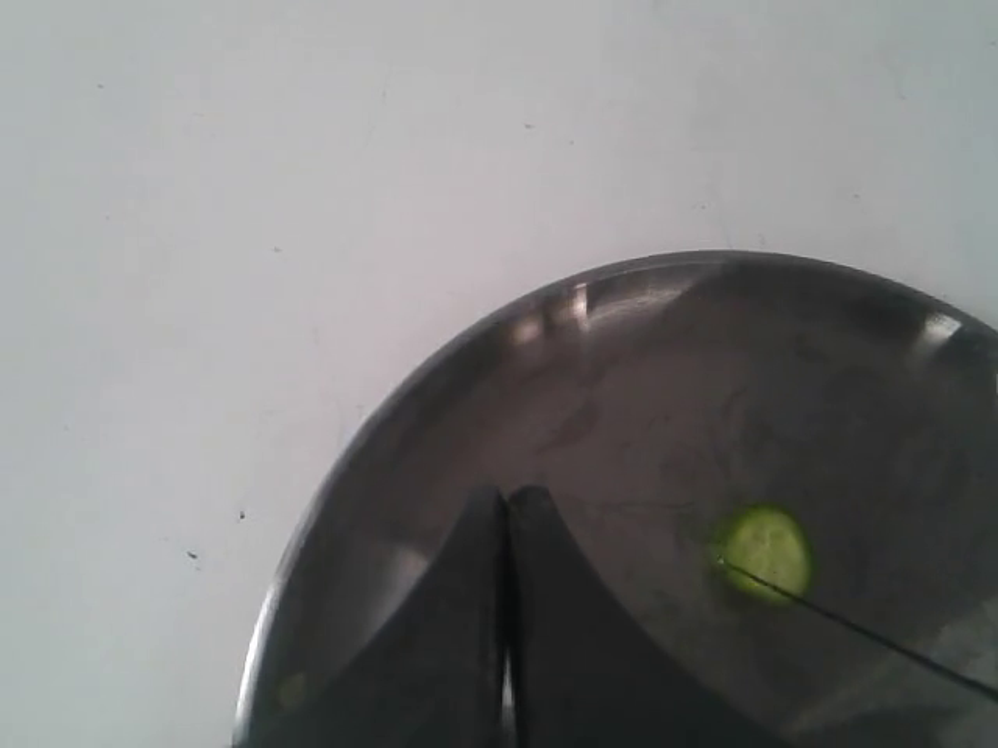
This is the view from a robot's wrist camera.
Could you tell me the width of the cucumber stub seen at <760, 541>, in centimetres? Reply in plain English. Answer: The cucumber stub seen at <760, 541> has a width of 2.5 cm.
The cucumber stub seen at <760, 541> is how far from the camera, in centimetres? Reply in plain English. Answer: Relative to the camera, the cucumber stub seen at <760, 541> sits at a depth of 21.0 cm.
